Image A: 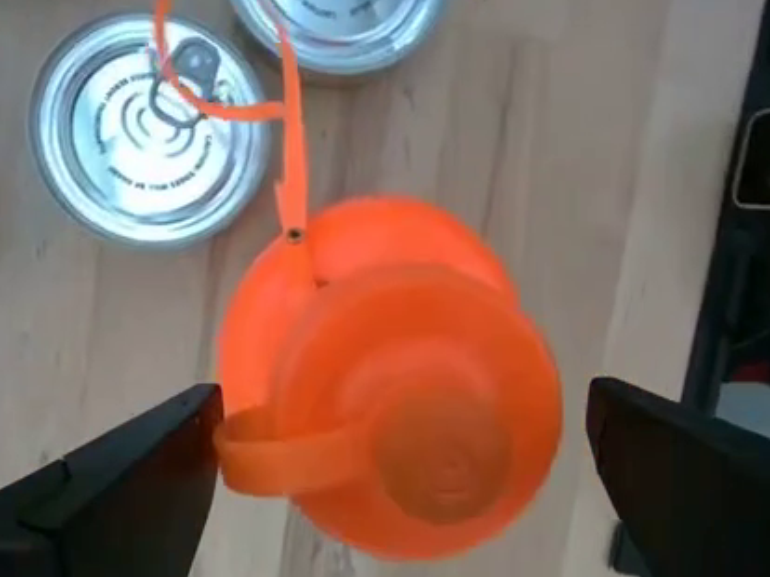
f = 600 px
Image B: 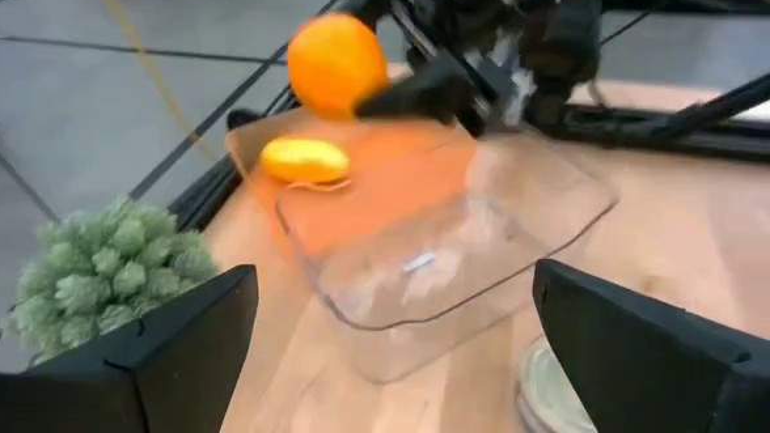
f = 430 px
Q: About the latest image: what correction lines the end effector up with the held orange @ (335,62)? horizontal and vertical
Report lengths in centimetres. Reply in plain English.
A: You'd go 2.3 centimeters left and 4.7 centimeters up.
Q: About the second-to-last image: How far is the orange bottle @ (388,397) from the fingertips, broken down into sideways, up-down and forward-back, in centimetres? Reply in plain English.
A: 0.4 centimeters left, 1.3 centimeters up and 2.3 centimeters back, gripper frame.
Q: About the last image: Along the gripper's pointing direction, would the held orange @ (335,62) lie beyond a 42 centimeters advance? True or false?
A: False.
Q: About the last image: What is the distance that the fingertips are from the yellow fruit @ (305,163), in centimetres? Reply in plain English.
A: Close to 38.0 centimeters.
